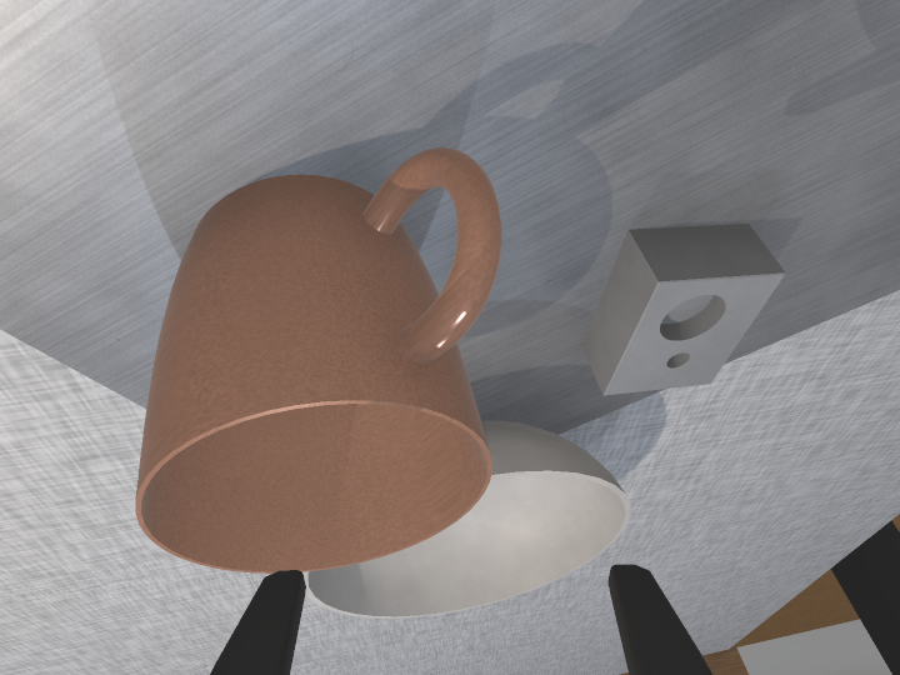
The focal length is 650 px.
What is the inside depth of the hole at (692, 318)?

About 1 centimeter.

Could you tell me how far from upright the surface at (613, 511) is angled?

About 13 degrees.

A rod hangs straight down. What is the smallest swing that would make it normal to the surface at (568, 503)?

About 55 degrees.

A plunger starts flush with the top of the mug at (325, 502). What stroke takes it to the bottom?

About 8 centimeters.

